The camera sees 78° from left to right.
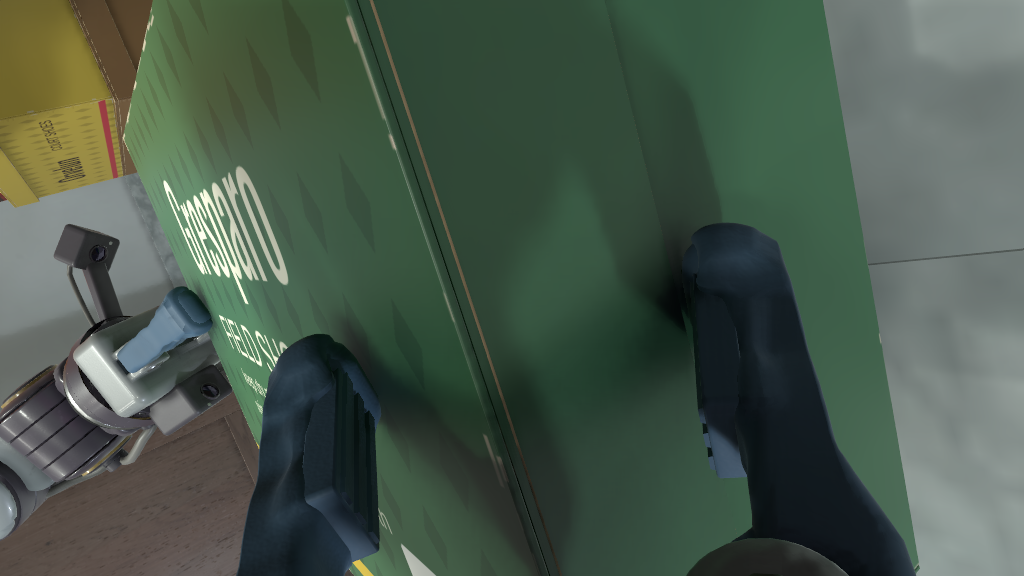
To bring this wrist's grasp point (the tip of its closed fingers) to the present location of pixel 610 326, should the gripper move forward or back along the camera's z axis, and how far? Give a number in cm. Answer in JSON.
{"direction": "back", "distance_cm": 2.2}

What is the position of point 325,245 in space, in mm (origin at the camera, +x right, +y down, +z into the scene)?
(-35, -8, 119)

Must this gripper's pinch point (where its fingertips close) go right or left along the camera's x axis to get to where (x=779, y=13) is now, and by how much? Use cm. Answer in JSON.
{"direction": "right", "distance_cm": 5.4}

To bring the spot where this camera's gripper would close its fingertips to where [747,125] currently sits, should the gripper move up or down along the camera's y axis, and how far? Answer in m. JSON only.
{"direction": "up", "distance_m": 0.040}

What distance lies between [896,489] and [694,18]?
13.1 cm

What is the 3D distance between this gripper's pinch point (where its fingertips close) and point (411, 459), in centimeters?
3.4

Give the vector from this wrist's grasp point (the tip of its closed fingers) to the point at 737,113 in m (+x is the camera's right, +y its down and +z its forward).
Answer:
(0.043, -0.042, 0.002)

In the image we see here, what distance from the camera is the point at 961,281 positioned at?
0.640 feet

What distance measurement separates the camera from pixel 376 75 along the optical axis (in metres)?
0.078

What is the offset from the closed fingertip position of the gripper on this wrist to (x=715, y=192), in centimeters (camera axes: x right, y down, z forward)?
(3.8, -2.6, -0.1)

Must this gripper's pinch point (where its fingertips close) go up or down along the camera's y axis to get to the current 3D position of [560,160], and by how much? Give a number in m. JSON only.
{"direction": "up", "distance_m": 0.027}

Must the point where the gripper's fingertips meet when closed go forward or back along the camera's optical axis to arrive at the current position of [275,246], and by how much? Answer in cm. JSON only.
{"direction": "forward", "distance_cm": 2.9}

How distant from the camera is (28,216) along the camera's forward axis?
161.6 centimetres

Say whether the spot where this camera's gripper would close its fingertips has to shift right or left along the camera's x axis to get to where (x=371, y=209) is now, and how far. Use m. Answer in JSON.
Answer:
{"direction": "left", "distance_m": 0.022}

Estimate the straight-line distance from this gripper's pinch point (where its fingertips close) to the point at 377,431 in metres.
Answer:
0.043

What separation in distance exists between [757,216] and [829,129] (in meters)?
0.033

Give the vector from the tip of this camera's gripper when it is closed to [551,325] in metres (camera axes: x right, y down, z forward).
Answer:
(0.004, -0.002, -0.028)

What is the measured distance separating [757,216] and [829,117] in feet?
0.112

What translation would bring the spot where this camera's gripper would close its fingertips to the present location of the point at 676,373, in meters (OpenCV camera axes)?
(0.027, 0.007, -0.013)

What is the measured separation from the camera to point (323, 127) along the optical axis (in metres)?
0.097
